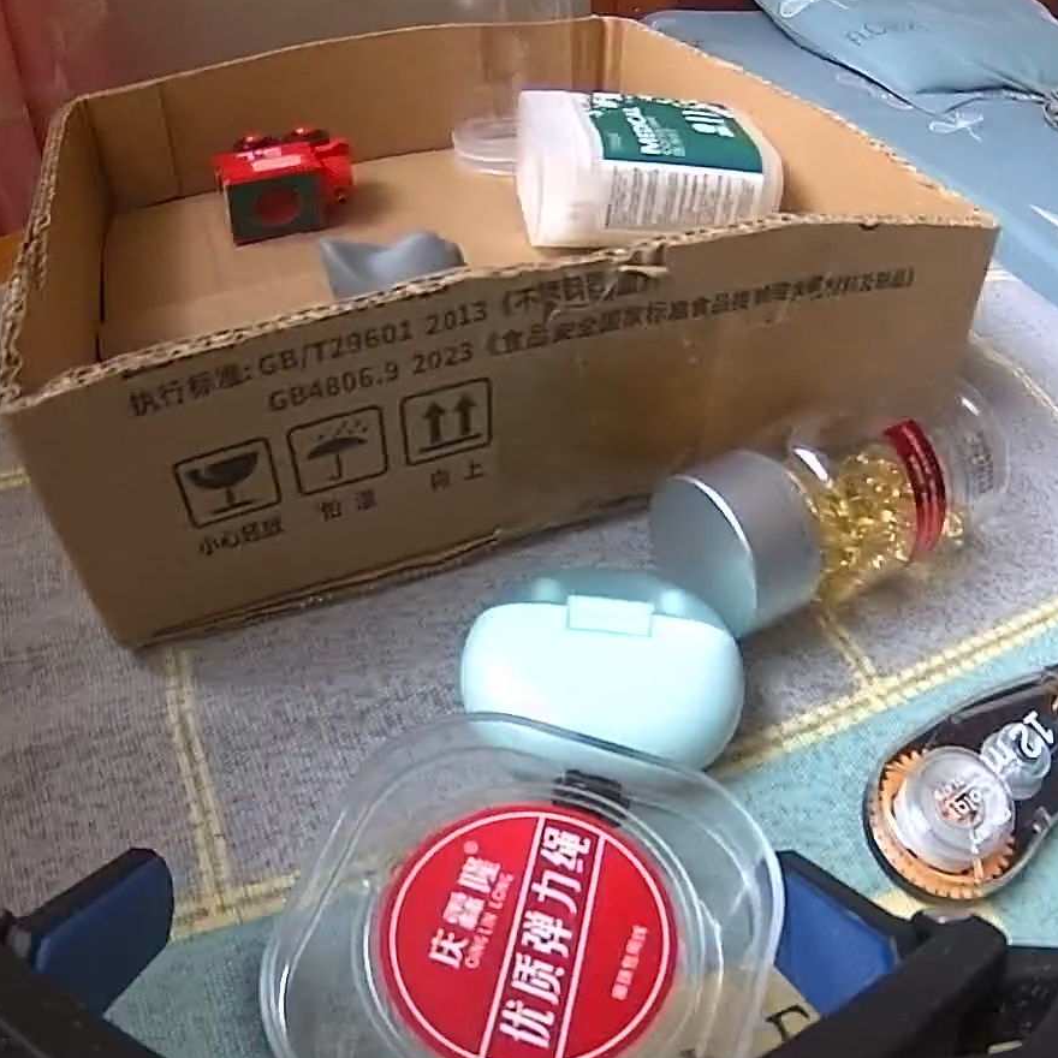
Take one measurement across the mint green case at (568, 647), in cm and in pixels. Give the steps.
Real span ≈ 5.8 cm
Edges: (471, 623), (743, 691)
Span in the image = √((743 - 471)² + (691 - 623)²) = 280 px
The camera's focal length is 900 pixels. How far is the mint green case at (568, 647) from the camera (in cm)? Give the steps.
Depth = focal length × real span / span in the image = 900 × 5.8 / 280 = 18.6 cm
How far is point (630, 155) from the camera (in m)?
0.247
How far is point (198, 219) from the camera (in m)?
0.324
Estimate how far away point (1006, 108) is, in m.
0.826
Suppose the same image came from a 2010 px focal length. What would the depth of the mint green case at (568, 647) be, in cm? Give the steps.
Depth = focal length × real span / span in the image = 2010 × 5.8 / 280 = 41.6 cm
